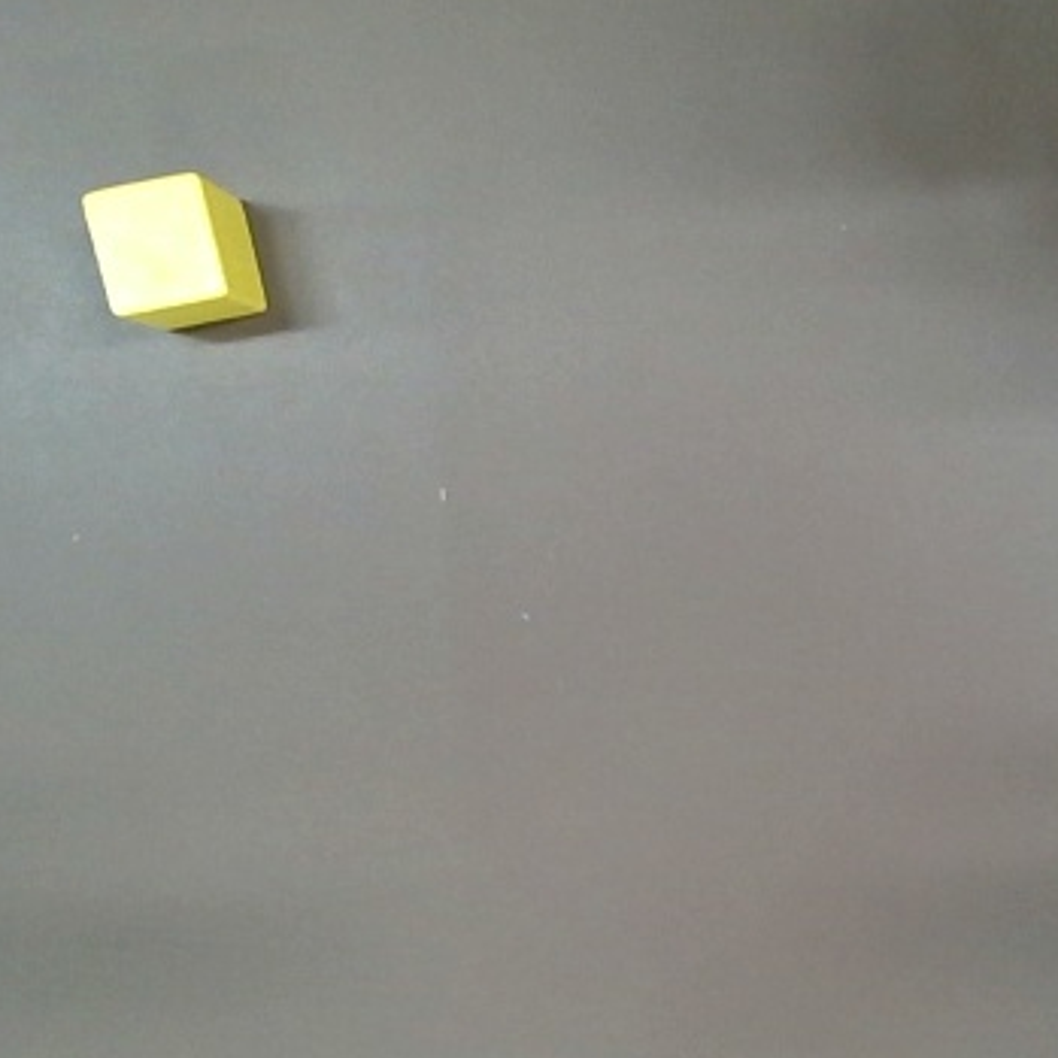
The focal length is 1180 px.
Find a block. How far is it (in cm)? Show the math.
Pixel: (171, 237)
Endpoints: (100, 267), (249, 237)
Size in pixels = √((249 − 100)² + (267 − 237)²) = 152 px
Actual size ≈ 6.1 cm
Depth = focal length × actual size / size in pixels = 1180 × 6.1 / 152 = 47.4 cm
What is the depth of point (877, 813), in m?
0.577
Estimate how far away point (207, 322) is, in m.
0.526
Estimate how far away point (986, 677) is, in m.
0.564
